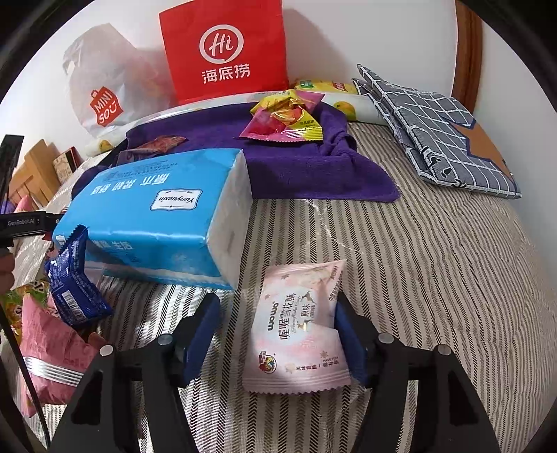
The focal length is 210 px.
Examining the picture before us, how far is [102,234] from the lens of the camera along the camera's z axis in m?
0.093

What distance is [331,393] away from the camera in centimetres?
8.7

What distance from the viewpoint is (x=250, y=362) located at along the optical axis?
3.49 inches

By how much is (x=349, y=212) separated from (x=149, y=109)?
1.442 ft

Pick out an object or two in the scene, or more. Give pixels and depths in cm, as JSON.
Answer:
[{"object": "pale pink snack packet", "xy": [299, 331], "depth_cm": 8.7}]

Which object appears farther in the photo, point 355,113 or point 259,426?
point 355,113

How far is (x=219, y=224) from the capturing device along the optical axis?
0.100 meters

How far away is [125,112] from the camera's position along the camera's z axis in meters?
0.305

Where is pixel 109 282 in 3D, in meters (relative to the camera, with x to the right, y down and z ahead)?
(-0.135, 0.033, 0.135)

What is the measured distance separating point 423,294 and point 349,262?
59 millimetres

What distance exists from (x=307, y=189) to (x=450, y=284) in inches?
5.54

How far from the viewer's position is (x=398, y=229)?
154 millimetres

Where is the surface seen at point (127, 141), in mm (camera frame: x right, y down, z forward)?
(-248, -169, 270)

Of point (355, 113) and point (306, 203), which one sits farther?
point (355, 113)

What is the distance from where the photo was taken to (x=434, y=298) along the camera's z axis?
0.114 meters

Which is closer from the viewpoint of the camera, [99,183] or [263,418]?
[263,418]

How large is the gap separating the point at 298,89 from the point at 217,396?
0.445 m

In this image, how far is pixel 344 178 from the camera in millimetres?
165
